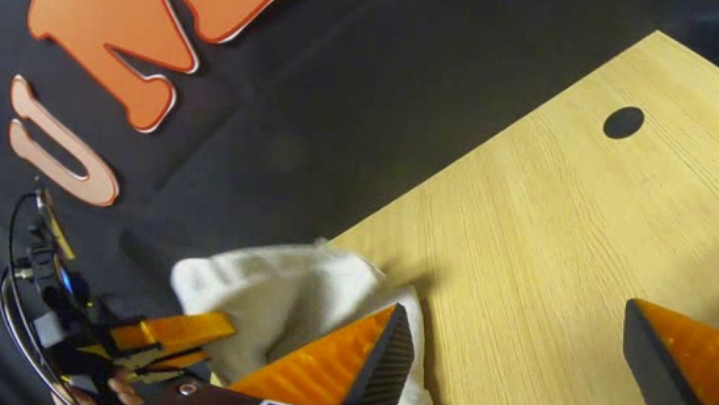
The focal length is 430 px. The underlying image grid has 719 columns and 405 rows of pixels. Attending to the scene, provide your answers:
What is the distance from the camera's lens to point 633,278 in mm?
307

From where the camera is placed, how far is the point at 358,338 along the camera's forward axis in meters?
0.134

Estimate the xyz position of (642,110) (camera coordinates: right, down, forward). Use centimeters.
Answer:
(33.2, -11.8, 40.3)

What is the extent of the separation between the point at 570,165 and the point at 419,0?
0.285 metres

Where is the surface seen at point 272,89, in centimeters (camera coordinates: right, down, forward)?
(-11.8, -15.4, 51.3)

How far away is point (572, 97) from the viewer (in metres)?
0.518

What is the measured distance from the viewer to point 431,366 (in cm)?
42.9

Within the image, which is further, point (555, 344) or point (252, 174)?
point (252, 174)

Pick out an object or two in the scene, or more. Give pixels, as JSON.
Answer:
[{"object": "trousers", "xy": [278, 298]}]

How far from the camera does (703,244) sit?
0.266 m

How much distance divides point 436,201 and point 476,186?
0.074m

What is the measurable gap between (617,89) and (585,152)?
12.4 centimetres

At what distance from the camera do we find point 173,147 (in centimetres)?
59.6

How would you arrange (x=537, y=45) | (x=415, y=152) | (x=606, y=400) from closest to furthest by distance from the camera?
(x=606, y=400) < (x=537, y=45) < (x=415, y=152)

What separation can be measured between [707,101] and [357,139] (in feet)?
1.502

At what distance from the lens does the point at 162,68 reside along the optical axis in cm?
48.3

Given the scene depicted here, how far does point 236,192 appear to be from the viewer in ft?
2.206

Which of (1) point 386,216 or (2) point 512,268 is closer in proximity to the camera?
(2) point 512,268
